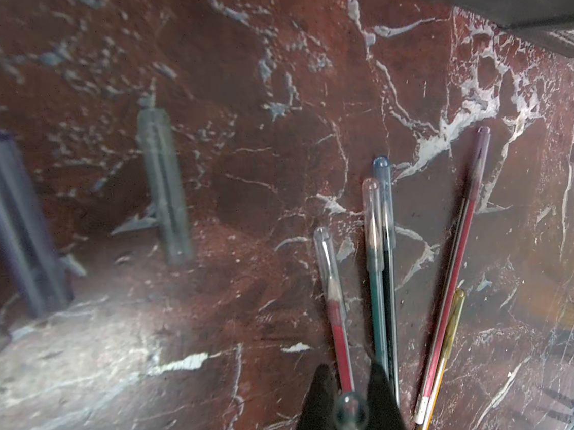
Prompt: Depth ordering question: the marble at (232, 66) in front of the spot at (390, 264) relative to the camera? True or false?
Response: True.

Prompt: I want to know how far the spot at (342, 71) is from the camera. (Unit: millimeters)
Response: 147

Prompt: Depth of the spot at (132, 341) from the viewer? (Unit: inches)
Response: 5.2

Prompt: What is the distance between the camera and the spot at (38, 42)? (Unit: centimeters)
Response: 10.0

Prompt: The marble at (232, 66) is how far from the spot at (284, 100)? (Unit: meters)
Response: 0.024

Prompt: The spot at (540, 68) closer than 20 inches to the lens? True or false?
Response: True.

